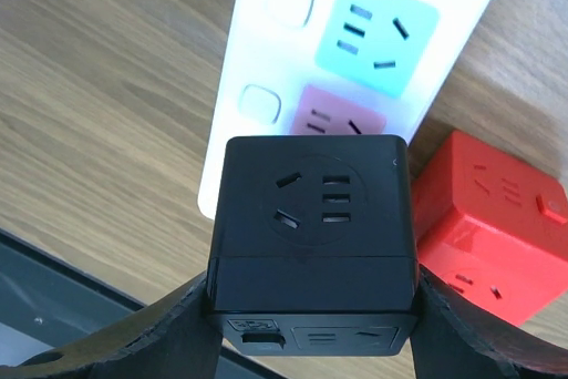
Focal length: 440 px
The direction the red cube adapter must move sideways to be horizontally centred in the image is left.
Measured against the red cube adapter, the black cube plug falls to the left in the image.
